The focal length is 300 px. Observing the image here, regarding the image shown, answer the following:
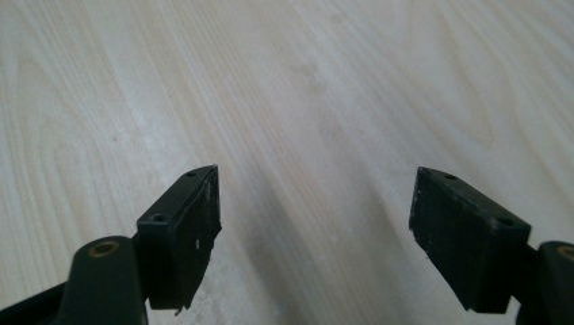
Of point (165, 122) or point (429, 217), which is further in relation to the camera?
point (165, 122)

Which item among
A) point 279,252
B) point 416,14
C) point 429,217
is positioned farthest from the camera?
point 416,14

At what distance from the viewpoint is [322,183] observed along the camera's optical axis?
125 mm

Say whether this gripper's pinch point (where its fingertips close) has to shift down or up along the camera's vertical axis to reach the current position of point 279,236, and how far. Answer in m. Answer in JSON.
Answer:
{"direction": "down", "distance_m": 0.024}

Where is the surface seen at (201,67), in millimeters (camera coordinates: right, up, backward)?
(-41, 45, -140)

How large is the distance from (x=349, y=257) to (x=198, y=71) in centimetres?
10.8

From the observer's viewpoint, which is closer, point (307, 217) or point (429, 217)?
point (429, 217)

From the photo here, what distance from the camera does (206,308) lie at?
4.56 inches

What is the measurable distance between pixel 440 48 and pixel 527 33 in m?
0.041

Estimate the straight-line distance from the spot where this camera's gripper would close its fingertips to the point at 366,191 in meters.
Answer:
0.027

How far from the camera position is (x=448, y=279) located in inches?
3.02

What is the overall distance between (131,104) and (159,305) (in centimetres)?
10.1

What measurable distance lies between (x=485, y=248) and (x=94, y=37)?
0.182m

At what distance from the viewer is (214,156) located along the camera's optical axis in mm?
130

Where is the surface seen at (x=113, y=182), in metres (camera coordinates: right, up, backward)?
(-0.076, -0.009, -0.129)

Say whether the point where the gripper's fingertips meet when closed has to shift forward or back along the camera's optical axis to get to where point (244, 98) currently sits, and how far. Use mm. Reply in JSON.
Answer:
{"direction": "forward", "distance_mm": 23}

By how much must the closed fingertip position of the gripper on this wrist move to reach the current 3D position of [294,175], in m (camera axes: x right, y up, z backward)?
(-0.005, 0.001, -0.014)

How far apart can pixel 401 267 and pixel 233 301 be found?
0.068m

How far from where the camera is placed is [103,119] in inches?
5.36

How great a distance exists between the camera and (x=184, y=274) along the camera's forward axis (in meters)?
0.069

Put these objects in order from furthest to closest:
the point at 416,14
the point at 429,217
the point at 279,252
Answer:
the point at 416,14, the point at 279,252, the point at 429,217

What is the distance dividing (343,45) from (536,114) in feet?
0.295

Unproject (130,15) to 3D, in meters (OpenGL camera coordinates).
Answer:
(-0.079, 0.075, -0.149)

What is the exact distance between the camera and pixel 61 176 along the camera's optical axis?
0.428ft

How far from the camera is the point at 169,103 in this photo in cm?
13.7

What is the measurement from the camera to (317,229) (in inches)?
4.75

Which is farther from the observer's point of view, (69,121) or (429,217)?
(69,121)
